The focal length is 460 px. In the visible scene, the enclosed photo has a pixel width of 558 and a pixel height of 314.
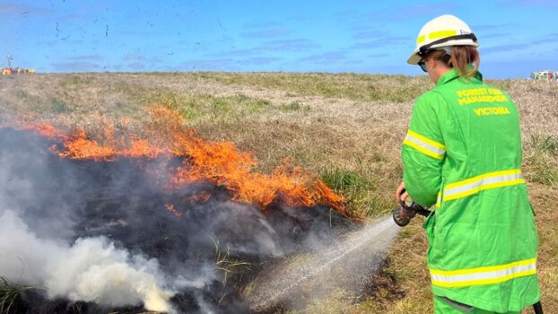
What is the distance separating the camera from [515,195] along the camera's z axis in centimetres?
223

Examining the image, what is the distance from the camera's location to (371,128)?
10.4 meters

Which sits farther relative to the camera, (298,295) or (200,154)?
(200,154)

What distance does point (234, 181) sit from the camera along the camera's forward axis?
547 centimetres

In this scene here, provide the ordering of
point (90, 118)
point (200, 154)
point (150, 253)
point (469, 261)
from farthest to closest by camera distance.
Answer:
point (90, 118), point (200, 154), point (150, 253), point (469, 261)

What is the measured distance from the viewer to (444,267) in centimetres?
228

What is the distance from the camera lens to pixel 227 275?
4.38 meters

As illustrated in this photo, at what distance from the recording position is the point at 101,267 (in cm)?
370

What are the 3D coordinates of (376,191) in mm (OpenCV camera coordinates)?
(1435, 504, 6711)

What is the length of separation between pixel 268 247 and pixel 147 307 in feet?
5.02

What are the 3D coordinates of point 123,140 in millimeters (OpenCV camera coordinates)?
(-2540, -274, 7500)

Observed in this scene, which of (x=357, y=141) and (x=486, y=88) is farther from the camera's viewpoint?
(x=357, y=141)

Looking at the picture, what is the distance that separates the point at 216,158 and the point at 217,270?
6.60ft

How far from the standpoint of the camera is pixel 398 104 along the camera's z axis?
15320 mm

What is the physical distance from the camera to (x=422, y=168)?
7.36 feet

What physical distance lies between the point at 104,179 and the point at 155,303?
2.07m

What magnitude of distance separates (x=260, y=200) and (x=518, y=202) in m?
3.30

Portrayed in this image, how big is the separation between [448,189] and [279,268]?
287cm

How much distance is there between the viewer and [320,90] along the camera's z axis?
68.2ft

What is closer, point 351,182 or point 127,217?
point 127,217

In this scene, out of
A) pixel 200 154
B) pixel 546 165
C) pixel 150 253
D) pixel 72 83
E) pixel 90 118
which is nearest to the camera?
pixel 150 253

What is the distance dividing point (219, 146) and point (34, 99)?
875cm

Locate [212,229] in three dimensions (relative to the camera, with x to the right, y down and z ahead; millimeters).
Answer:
(-691, 751, 4742)
